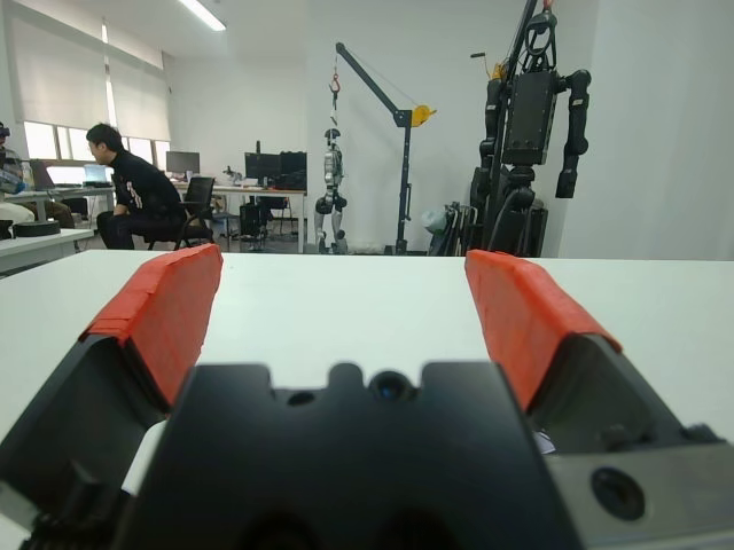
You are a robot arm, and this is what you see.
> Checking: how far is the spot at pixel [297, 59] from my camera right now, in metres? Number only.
3.63
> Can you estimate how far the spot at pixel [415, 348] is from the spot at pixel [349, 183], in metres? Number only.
2.92
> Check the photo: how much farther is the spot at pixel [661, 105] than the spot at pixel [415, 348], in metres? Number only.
1.90
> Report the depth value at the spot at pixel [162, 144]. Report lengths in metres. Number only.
4.25
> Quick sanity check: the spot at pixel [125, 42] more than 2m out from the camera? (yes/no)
yes
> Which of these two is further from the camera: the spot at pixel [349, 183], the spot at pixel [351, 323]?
spot at pixel [349, 183]
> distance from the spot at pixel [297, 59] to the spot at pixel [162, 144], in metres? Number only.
1.97
